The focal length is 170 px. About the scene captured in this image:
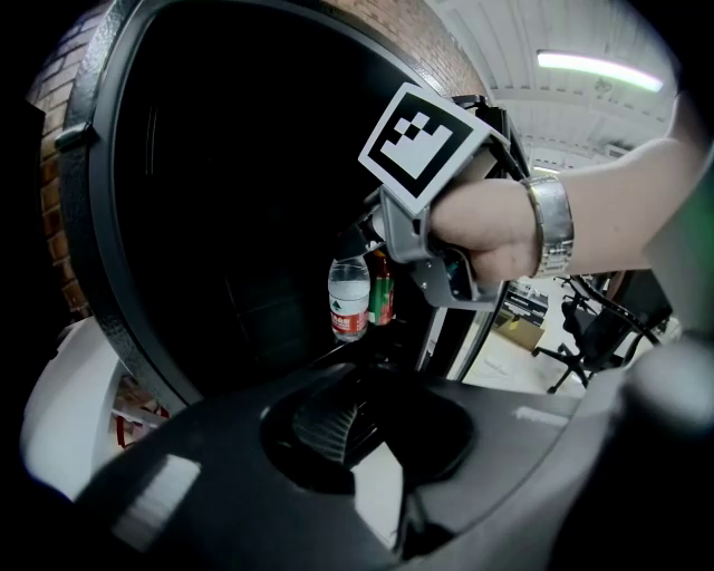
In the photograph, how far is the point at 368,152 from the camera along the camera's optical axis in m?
0.11

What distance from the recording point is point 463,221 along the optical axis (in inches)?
4.00

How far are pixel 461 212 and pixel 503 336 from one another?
160.9 cm

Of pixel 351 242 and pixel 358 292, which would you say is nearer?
pixel 351 242

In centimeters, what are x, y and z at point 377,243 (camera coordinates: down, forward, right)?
(-3.7, 15.2, 1.5)

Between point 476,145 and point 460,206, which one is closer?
point 476,145

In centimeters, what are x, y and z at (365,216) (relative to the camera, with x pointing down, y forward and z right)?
(-6.0, 14.5, 0.4)

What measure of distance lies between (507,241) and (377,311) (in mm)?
233

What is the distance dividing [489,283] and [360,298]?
17.2 centimetres

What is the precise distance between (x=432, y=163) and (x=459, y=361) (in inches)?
28.77

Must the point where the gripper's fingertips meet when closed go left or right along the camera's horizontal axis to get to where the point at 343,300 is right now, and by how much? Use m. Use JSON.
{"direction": "left", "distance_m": 0.034}

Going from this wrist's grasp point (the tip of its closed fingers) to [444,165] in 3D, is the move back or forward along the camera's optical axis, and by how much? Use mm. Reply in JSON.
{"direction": "back", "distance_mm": 24}

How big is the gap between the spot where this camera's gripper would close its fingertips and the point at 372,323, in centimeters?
21.1

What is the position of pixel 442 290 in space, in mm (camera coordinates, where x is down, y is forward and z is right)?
(6, 133, 69)

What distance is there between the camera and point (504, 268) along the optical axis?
10.5cm

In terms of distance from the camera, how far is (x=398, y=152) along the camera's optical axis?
100 mm

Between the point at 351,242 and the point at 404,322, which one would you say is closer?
the point at 351,242

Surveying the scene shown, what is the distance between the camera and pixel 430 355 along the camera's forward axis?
1.045ft

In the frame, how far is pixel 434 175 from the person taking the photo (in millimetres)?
93

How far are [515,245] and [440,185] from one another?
0.07 m

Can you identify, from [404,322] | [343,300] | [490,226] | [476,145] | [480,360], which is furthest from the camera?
[480,360]

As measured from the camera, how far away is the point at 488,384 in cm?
77.8

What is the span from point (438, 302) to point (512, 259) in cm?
6.9

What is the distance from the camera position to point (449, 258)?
0.12 meters

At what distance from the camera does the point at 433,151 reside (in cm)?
8.7

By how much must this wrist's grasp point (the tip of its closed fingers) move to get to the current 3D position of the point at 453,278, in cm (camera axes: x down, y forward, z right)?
(-5.8, 1.9, 6.8)

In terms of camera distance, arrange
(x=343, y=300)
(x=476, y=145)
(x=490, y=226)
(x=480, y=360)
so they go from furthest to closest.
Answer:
(x=480, y=360) → (x=343, y=300) → (x=490, y=226) → (x=476, y=145)
